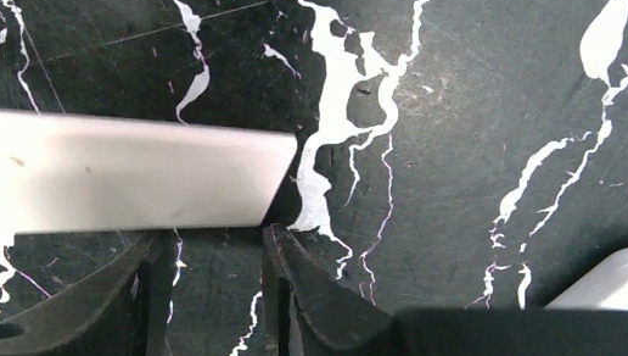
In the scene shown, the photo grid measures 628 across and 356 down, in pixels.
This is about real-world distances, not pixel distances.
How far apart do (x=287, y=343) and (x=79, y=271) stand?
0.09 metres

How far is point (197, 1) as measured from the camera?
0.382 ft

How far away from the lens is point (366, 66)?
0.13 meters

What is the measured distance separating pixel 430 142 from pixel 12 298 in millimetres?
141

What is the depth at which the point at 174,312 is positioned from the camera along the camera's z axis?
0.554 ft

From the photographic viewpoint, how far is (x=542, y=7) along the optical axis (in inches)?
4.76

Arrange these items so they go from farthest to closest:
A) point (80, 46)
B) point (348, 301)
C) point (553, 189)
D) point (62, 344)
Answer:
point (553, 189) → point (80, 46) → point (348, 301) → point (62, 344)

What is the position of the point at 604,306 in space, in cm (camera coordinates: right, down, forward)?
(7.6, 3.4, 15.1)

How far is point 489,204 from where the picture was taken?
0.15 meters

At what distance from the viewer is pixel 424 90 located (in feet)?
0.43

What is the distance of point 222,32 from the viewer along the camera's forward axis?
4.75 inches

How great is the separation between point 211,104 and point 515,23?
0.236 ft

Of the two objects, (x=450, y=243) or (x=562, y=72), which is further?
(x=450, y=243)

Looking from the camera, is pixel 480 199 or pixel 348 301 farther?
pixel 480 199

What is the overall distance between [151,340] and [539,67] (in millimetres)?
112

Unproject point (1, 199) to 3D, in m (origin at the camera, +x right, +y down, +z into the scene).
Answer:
(-0.061, 0.004, 0.096)

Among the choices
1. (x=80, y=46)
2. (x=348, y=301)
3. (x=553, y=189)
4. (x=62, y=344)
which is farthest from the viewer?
(x=553, y=189)

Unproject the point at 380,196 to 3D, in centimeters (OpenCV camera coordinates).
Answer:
(1.7, 0.5, 14.6)

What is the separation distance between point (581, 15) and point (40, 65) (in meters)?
0.12

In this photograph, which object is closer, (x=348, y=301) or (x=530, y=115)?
(x=348, y=301)

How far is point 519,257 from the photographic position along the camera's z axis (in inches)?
6.23

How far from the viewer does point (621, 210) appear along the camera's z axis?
150 mm

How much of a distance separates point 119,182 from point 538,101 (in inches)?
3.90
